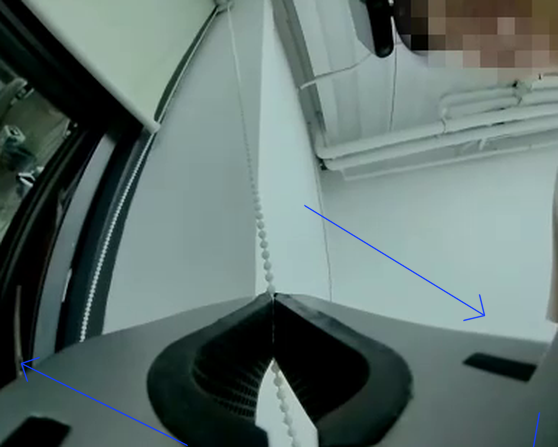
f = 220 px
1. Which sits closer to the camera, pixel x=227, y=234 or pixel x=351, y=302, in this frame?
pixel x=227, y=234
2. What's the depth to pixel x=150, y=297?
24.4 cm
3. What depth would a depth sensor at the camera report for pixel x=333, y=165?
163.8 cm
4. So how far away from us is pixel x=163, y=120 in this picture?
40.2 cm
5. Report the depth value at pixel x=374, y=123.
170.5 cm
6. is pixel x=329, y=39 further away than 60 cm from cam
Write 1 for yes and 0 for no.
1
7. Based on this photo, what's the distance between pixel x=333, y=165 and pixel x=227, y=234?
155.2 cm
